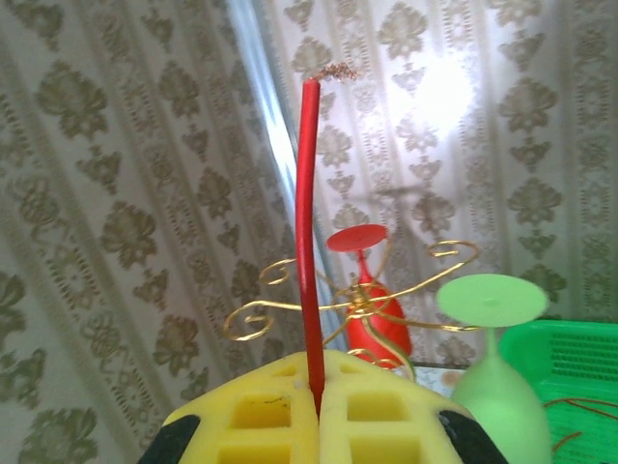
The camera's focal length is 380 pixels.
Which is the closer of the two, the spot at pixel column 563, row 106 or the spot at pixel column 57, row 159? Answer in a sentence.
It looks like the spot at pixel column 57, row 159 is nearer.
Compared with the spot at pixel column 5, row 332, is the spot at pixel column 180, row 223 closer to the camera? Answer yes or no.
no
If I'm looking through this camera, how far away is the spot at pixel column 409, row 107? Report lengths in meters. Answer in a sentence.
The camera is 0.553 metres from the spot at pixel column 409, row 107.
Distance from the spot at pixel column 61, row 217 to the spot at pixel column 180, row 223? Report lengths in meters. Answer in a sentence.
It's about 0.134 metres.
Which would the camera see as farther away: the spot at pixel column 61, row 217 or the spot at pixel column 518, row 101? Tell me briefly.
Probably the spot at pixel column 518, row 101.
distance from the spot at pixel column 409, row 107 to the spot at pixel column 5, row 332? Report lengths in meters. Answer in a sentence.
That's roughly 0.532 metres.
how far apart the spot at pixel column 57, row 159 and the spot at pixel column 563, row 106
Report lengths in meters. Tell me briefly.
Roughly 0.575 metres in a straight line.
